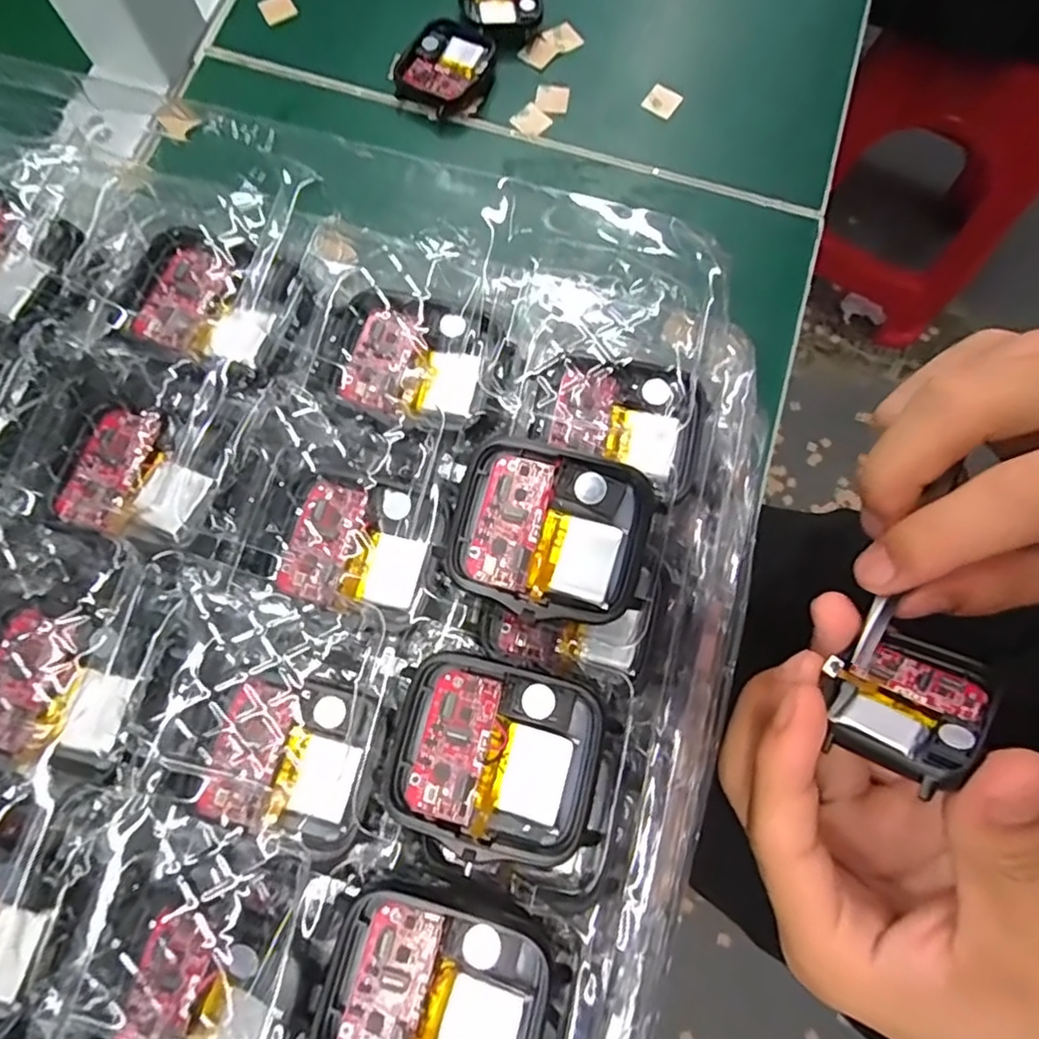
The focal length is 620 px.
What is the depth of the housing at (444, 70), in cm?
28.7
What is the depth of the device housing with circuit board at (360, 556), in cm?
15.7
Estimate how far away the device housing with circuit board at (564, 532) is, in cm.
14.1
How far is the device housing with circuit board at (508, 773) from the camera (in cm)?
13.3
